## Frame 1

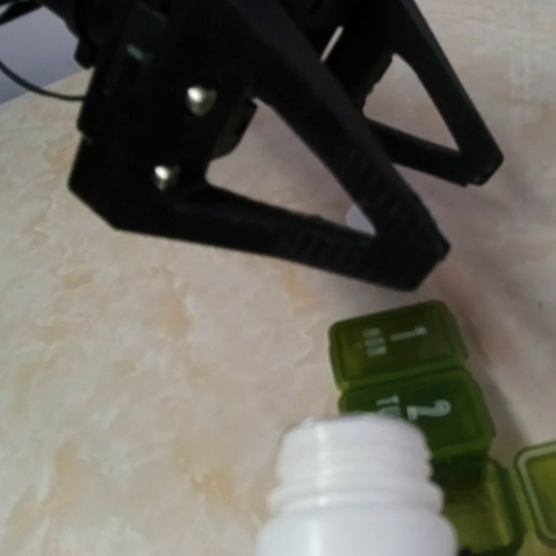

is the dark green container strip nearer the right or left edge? right
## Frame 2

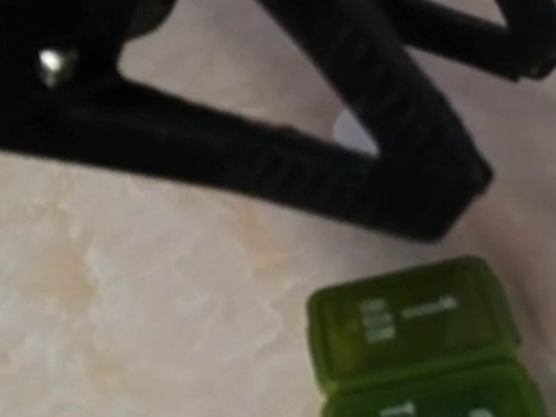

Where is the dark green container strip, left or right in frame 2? right
